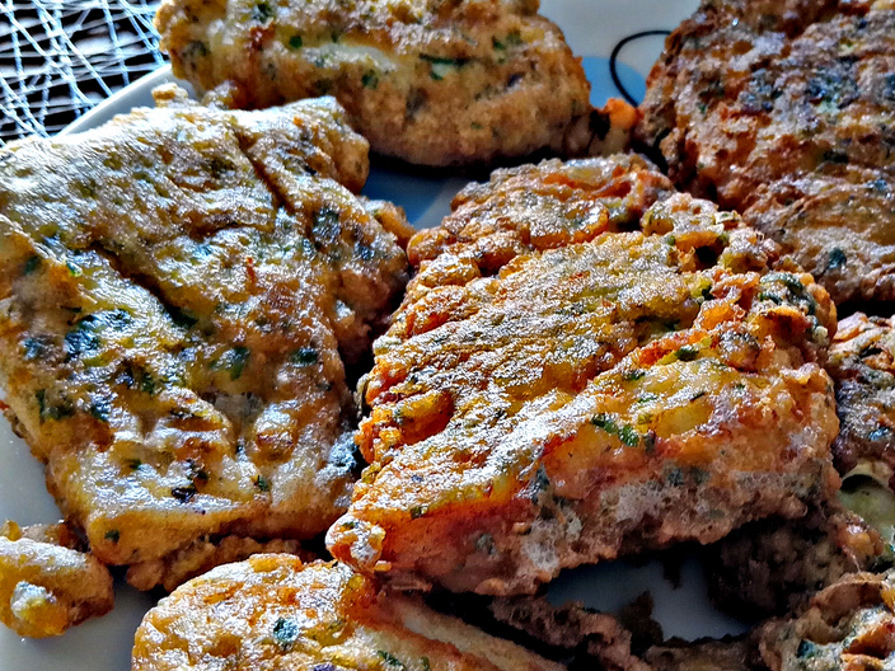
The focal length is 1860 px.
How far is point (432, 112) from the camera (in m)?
0.453
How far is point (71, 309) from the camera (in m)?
0.387
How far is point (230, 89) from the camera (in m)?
0.450
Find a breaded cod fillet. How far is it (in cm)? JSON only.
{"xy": [584, 384], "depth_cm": 37.6}
